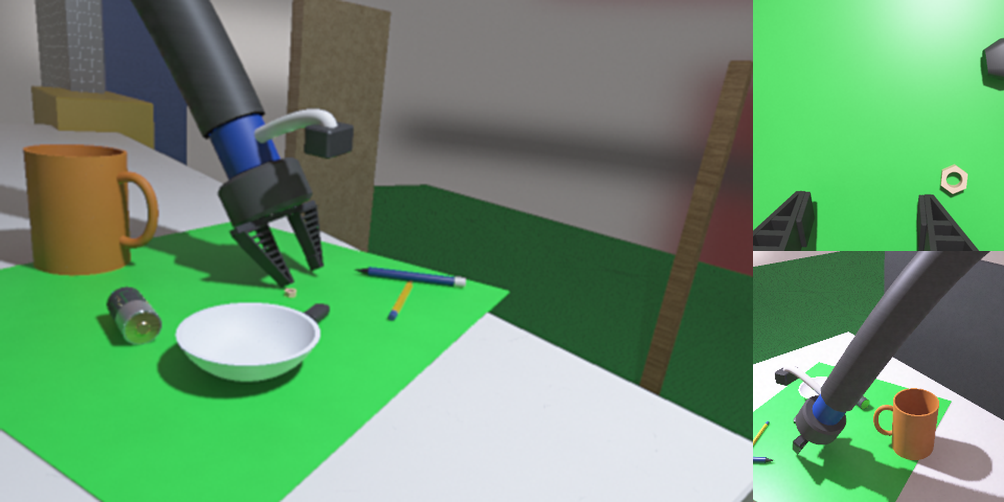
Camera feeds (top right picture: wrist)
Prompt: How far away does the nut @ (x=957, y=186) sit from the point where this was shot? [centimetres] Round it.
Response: That's 12 centimetres.

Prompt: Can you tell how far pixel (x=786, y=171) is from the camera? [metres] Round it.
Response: The camera is 0.14 metres from pixel (x=786, y=171).

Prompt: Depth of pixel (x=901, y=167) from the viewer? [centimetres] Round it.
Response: Maybe 13 centimetres.

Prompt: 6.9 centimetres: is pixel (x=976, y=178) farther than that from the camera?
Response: yes

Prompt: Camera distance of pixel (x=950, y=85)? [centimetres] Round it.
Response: That's 13 centimetres.

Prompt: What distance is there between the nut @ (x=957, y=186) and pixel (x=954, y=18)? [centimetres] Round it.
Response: Around 7 centimetres.

